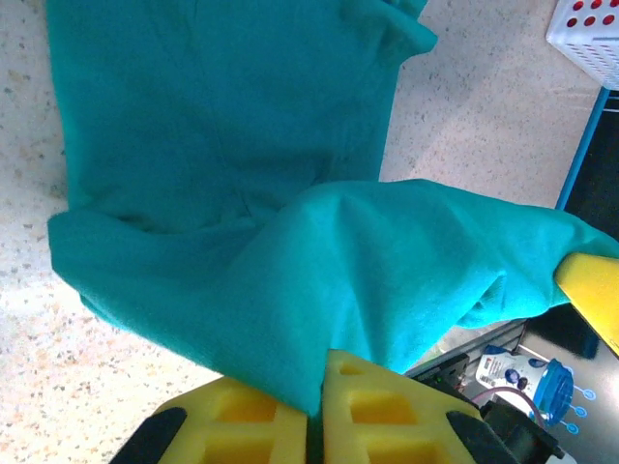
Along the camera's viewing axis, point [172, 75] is 0.179 meters out.
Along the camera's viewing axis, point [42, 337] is 0.189 meters out.
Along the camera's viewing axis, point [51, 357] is 0.195 meters out.
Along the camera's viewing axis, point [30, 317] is 0.182 meters out.
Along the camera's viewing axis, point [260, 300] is 0.079 meters out.
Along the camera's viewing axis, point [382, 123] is 0.273 meters out.
